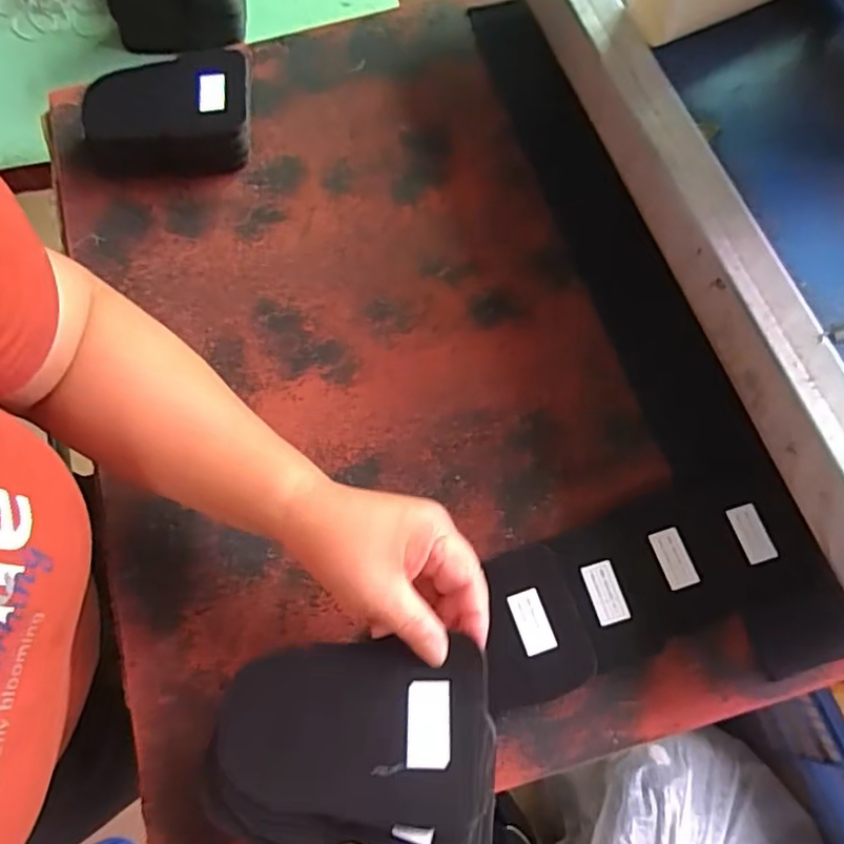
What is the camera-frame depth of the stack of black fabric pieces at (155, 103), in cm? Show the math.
Opposite edges: (81, 110), (250, 110)
Physical span across the view ≈ 15.3 cm
Span in pixels = 250 - 81 = 169 px
Focal length ≈ 630 px
Depth = focal length × physical span / span in pixels = 630 × 15.3 / 169 = 57.0 cm
